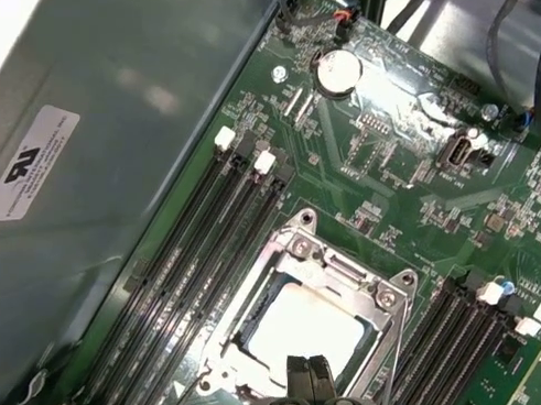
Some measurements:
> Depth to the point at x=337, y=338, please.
It's about 19.8 cm away.
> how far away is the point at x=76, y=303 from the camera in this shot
Around 19.4 cm.
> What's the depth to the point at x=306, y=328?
Around 19.9 cm.
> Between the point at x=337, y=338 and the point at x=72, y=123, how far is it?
Somewhere around 14.6 cm.
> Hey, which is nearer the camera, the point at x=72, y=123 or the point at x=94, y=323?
The point at x=72, y=123 is nearer.
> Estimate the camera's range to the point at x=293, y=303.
Around 19.9 cm.
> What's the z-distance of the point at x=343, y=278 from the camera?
Its depth is about 20.1 cm.
